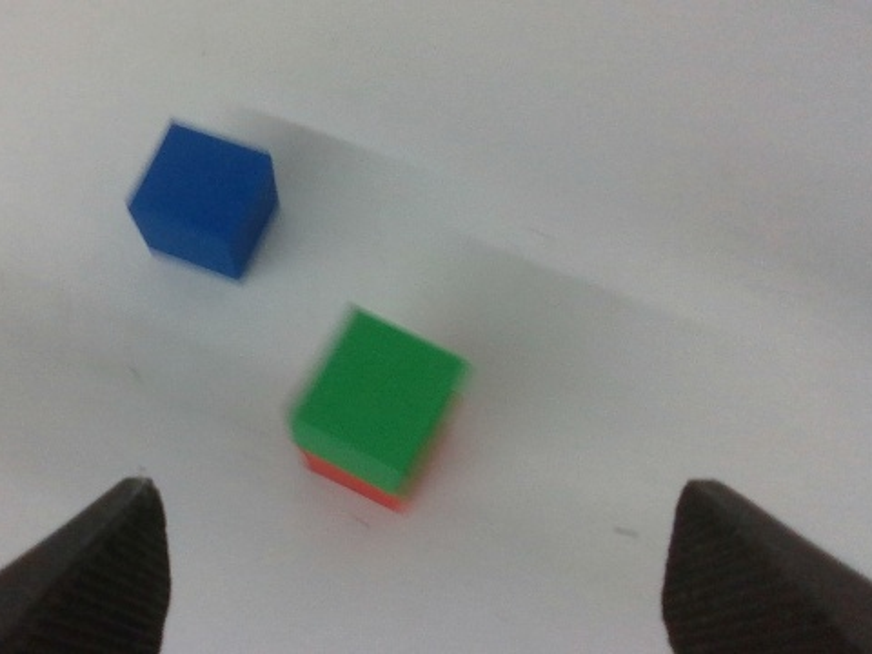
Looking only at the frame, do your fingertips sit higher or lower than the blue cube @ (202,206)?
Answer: In the frame, the fingertips appear lower than the blue cube @ (202,206).
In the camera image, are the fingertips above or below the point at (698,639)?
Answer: The fingertips appear above the point at (698,639) in the camera image.
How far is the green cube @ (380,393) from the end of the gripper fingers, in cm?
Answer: Around 16.4 centimetres to the green cube @ (380,393).
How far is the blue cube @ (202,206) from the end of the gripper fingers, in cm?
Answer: Around 27.2 centimetres to the blue cube @ (202,206).
